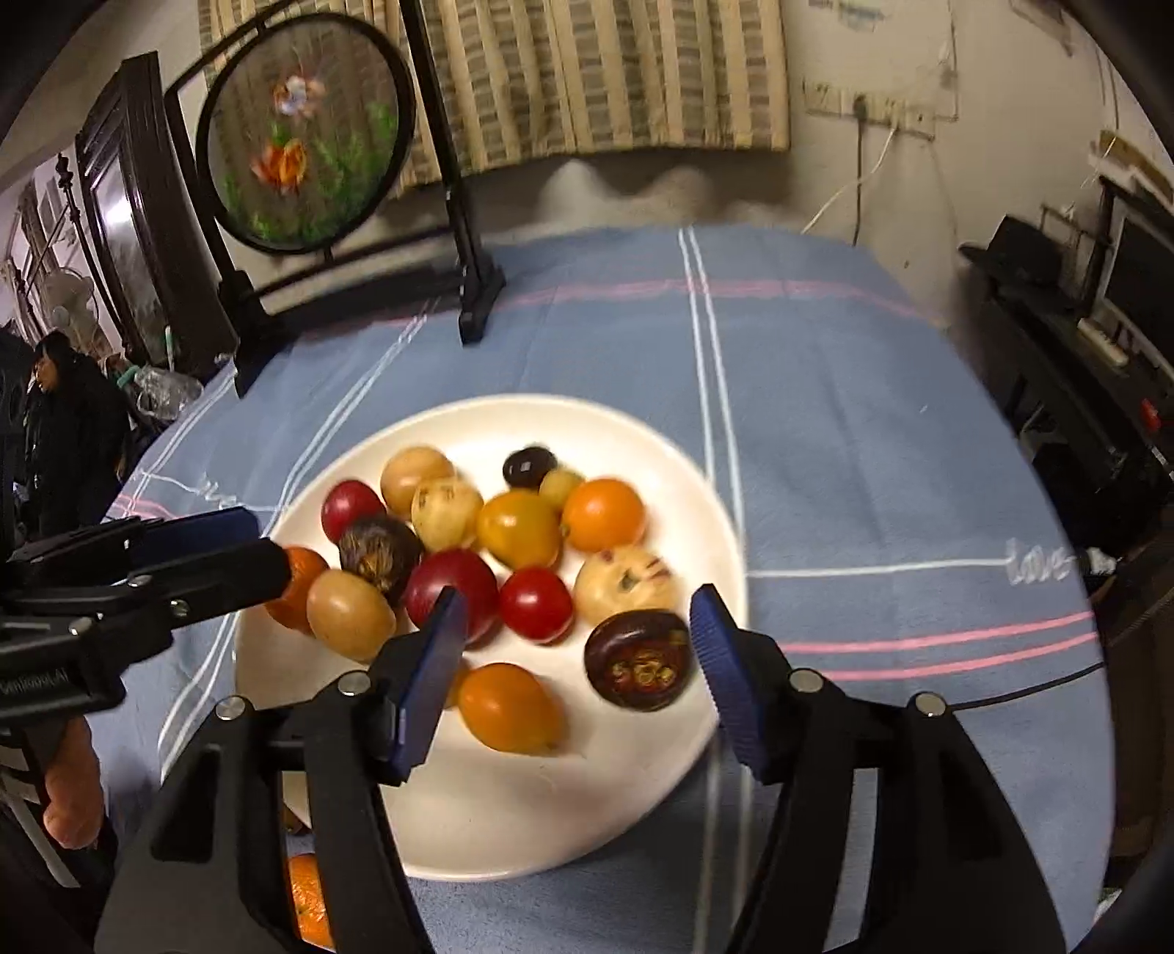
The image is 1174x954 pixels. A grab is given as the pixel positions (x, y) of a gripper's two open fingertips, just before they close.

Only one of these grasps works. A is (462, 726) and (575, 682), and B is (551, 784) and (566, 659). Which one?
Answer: A

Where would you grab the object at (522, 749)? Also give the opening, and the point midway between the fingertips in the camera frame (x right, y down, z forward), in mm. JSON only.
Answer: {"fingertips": [[485, 772], [556, 661]], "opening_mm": 57, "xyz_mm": [-24, 96, 164]}

